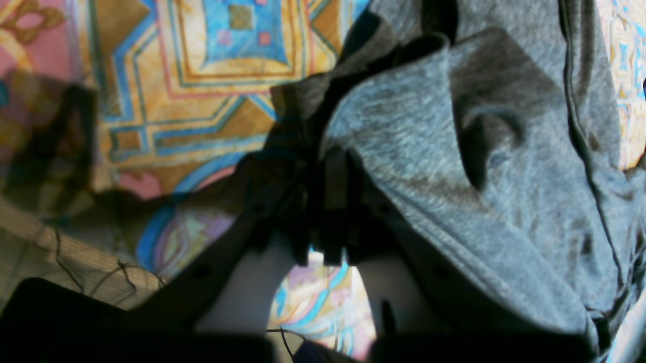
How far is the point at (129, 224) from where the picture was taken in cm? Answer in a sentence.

That's 11.4 cm.

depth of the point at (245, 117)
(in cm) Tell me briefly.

12.4 cm or so.

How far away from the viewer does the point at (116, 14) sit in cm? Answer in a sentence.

I'd say 9.7 cm.

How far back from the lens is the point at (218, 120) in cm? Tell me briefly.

12.0 cm or so.

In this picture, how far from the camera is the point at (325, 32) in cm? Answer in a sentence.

It's 13.2 cm away.

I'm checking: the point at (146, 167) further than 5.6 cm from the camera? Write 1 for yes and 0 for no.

1

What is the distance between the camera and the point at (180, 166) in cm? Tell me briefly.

11.7 cm or so.

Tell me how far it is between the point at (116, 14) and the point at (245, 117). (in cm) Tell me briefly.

About 5.6 cm apart.

